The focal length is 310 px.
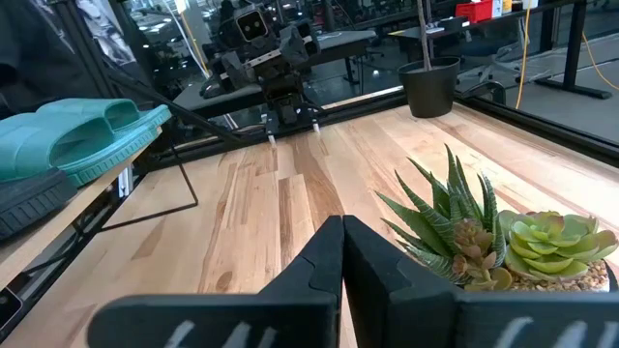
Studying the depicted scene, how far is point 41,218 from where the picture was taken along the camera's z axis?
0.237 meters

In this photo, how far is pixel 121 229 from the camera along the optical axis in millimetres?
519

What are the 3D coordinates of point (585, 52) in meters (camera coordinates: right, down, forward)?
(2.795, -1.266, 3.197)

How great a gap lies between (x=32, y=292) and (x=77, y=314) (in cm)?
10.3

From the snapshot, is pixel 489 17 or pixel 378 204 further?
pixel 489 17

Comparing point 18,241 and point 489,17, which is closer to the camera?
point 18,241

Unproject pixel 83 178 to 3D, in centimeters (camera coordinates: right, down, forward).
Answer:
(-20.3, 0.3, 27.1)

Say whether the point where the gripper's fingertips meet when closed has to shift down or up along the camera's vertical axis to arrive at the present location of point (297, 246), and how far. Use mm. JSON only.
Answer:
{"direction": "down", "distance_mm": 68}

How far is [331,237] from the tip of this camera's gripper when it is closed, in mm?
25

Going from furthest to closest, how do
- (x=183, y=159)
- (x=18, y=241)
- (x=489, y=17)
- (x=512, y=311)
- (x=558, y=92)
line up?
(x=558, y=92)
(x=489, y=17)
(x=183, y=159)
(x=18, y=241)
(x=512, y=311)

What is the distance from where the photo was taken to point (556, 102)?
2.741 m

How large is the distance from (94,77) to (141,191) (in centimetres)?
25.7

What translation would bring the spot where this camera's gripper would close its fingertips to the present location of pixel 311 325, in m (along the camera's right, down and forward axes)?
(-0.011, -0.002, -0.074)

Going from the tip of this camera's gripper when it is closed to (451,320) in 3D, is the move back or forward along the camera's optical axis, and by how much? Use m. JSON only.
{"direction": "back", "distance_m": 0.071}

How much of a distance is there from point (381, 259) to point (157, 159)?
78.6 centimetres

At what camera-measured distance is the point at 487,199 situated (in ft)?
0.684

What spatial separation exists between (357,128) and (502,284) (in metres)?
0.530

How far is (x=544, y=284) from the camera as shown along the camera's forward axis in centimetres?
19.8

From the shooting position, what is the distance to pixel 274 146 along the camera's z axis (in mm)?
707

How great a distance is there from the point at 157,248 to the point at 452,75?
1.939ft

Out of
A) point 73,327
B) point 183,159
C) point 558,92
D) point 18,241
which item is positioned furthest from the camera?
point 558,92

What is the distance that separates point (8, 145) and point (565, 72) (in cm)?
398.4

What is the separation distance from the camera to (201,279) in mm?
362

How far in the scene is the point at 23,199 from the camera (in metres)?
0.214

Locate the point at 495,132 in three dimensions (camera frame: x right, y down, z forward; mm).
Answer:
(301, -70, 518)

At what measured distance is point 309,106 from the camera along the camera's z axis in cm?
76.8
